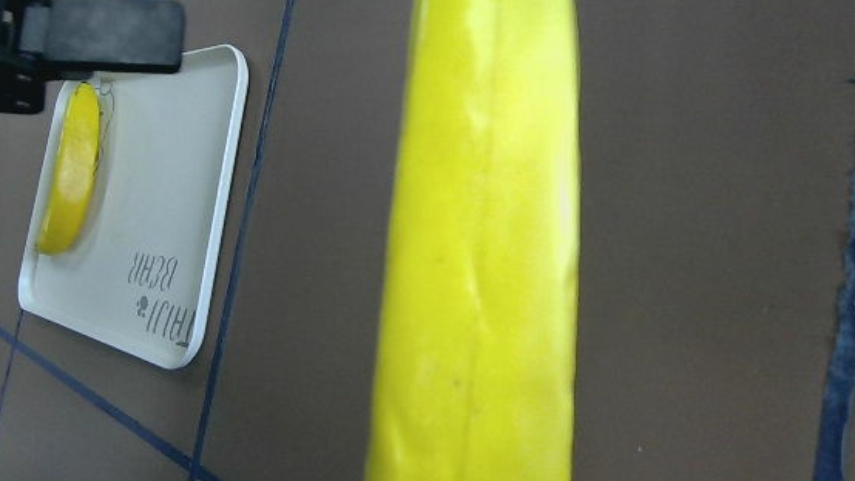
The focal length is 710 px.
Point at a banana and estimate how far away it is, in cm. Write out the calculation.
Location: (471, 430)
Opposite edges: (394, 202), (577, 210)
Apparent size = sqrt((577 - 394)**2 + (210 - 202)**2) = 183 px
Actual size ~ 2.9 cm
Depth = focal length * actual size / apparent size = 710 * 2.9 / 183 = 11.3 cm
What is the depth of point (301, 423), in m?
0.461
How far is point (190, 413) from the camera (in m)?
0.547
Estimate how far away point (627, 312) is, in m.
0.327
